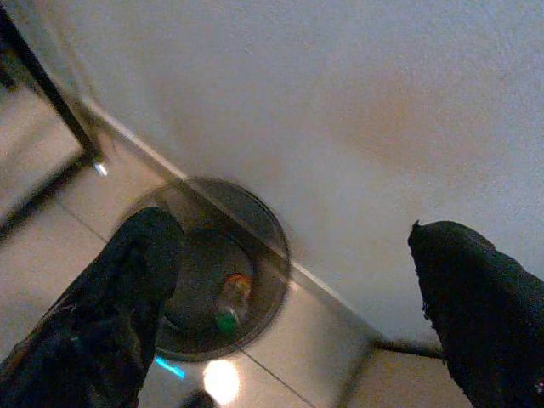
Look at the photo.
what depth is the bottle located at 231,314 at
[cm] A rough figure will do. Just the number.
66
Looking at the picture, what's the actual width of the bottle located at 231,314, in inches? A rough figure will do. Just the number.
2
